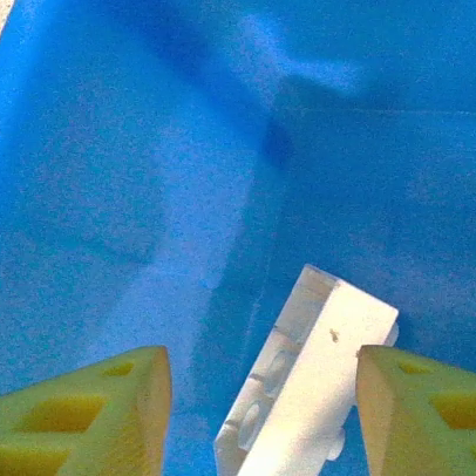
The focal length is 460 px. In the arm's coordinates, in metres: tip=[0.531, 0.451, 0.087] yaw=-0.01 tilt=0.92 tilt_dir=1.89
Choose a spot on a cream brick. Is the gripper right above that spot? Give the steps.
Cream brick: at (307, 382)
Where the gripper would land: (302, 372)
Error right in the image ≈ 0.001 m
Error up in the image ≈ -0.002 m
Image right, in the arm's axes = (cos(yaw), sin(yaw)) = (cos(-0.01), sin(-0.01)) = (1.000, -0.010)
Image up, in the arm's axes = (-sin(yaw), cos(yaw)) = (0.010, 1.000)
Move = error right * image right + error up * image up = 0.001 * (1.000, -0.010) + (-0.002) * (0.010, 1.000) = (0.001, -0.002) m
Goal = tip + move = (0.531, 0.451) + (0.001, -0.002) = (0.532, 0.449) m
Distance to move = sqrt(0.001^2 + (-0.002)^2) = 0.002 m
Lined up (within 0.02 m)? 0.002 < 0.02, so yes
